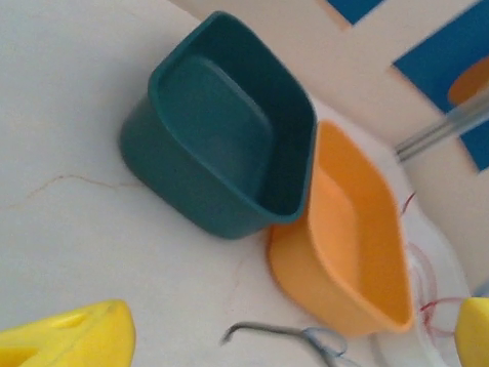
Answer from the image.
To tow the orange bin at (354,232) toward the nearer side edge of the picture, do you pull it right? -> yes
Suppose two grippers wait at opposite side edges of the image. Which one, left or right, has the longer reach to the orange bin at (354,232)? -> left
